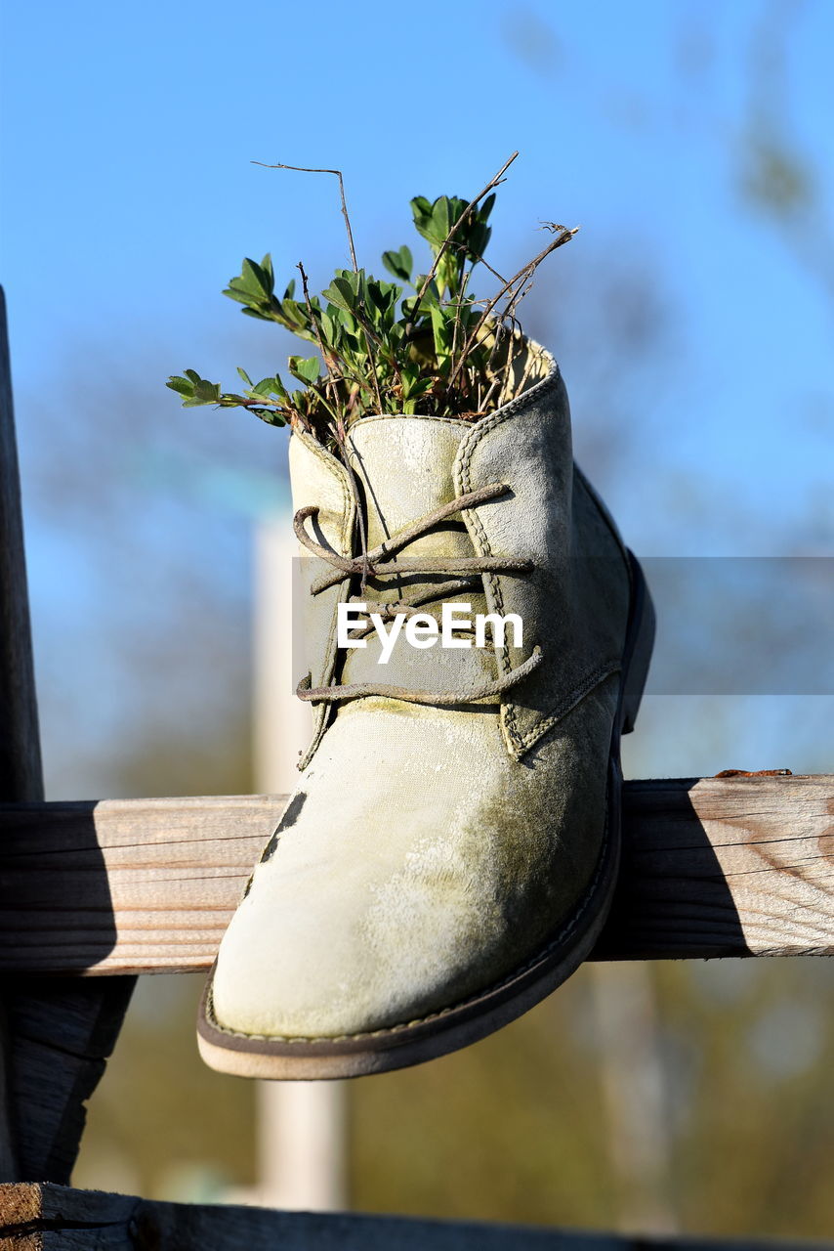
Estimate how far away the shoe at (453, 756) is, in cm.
195.6
